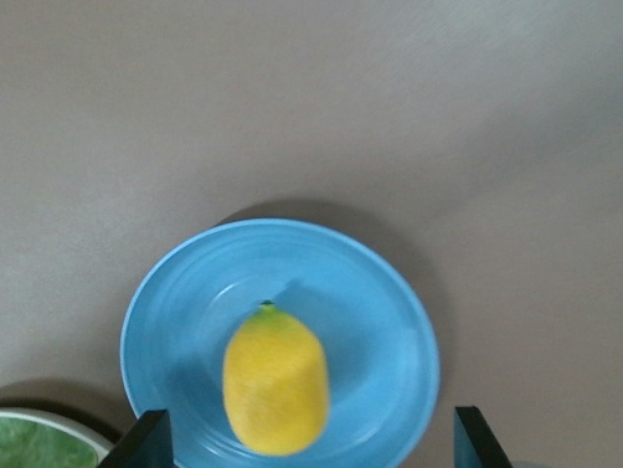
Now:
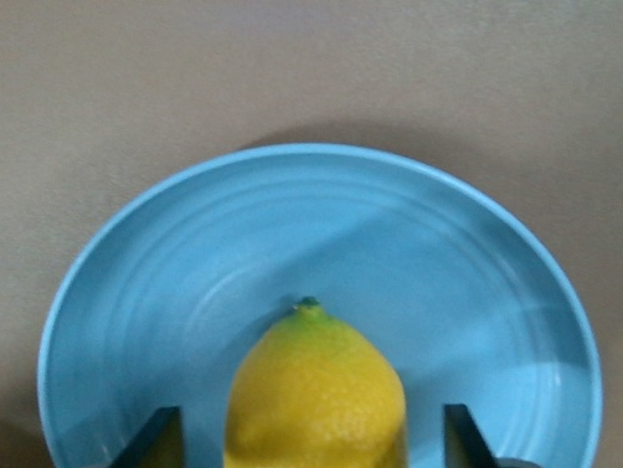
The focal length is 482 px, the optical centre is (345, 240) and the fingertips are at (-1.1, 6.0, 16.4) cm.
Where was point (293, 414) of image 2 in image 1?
[255, 361]
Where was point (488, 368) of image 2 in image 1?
[379, 336]
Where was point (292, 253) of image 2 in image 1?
[264, 273]
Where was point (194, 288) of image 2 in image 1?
[208, 293]
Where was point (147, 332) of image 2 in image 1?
[182, 319]
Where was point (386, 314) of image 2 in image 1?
[319, 307]
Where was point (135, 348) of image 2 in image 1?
[175, 329]
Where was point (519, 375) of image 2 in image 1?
[396, 339]
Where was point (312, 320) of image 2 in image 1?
[268, 312]
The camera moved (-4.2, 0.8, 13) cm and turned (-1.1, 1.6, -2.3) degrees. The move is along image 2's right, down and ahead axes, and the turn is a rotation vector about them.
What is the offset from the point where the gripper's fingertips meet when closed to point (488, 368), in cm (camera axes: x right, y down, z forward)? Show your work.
Match in image 1: (379, 336)
Lens distortion: small
Without the rotation = (379, 336) rotated by (1.1, -1.6, 2.3) degrees = (362, 327)
Shift in x = 362 - 488 = -126 px
Pixels from centre = 362 - 345 = 17 px
Depth = (focal length * move right - pixels from centre * move ahead) / shift = (482 * (-4.2) - 17 * 13) / (-126) = (-2024.4 - 221) / (-126) = -2245.4 / (-126) = 17.8 cm
Right of the camera = (x - centre x) * depth / focal length = (488 - 345) * 17.8 / 482 = 5.3 cm
Down from the camera = (y - centre y) * depth / focal length = (368 - 240) * 17.8 / 482 = 4.7 cm
From the fingertips = (right, down, depth) - fingertips = (5.3, 4.7, 17.8) - (-1.1, 6.0, 16.4) = (6.4, -1.3, 1.4) cm
Between the fingers? no
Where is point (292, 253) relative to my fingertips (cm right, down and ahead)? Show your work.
Match in image 1: (264, 273)
Lens distortion: small
Without the rotation = (264, 273) rotated by (1.1, -1.6, 2.3) degrees = (249, 260)
Shift in x = 249 - 292 = -43 px
Pixels from centre = 249 - 345 = -96 px
Depth = (focal length * move right - pixels from centre * move ahead) / shift = (482 * (-4.2) - (-96) * 13) / (-43) = (-2024.4 - (-1248)) / (-43) = -776.4 / (-43) = 18.1 cm
Right of the camera = (x - centre x) * depth / focal length = (292 - 345) * 18.1 / 482 = -2.0 cm
Down from the camera = (y - centre y) * depth / focal length = (253 - 240) * 18.1 / 482 = 0.5 cm
From the fingertips = (right, down, depth) - fingertips = (-2.0, 0.5, 18.1) - (-1.1, 6.0, 16.4) = (-0.9, -5.5, 1.7) cm
Between the fingers? no
